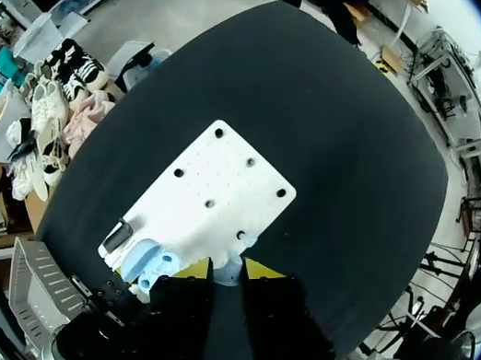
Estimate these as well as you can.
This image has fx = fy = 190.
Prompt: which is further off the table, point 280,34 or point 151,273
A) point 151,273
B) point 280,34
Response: A

